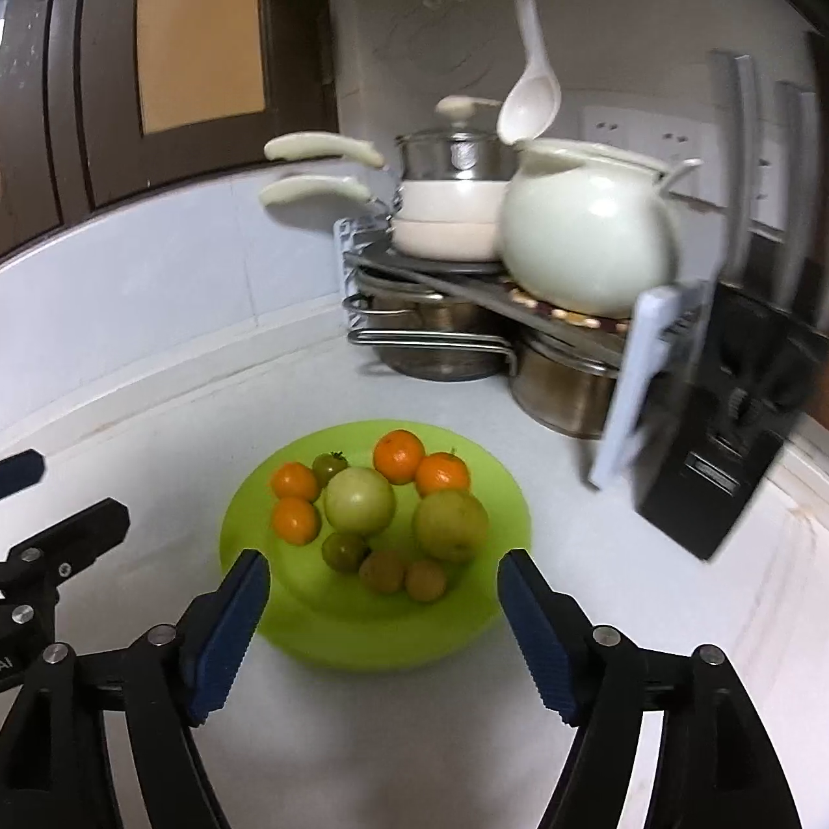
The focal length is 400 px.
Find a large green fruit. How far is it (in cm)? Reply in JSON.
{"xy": [451, 521], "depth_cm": 23.5}
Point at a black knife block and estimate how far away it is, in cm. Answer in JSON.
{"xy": [690, 489], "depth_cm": 22.9}
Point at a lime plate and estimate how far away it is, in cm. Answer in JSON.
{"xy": [321, 616], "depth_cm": 22.8}
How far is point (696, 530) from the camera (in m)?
0.230
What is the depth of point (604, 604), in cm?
22.4
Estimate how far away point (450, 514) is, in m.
0.237
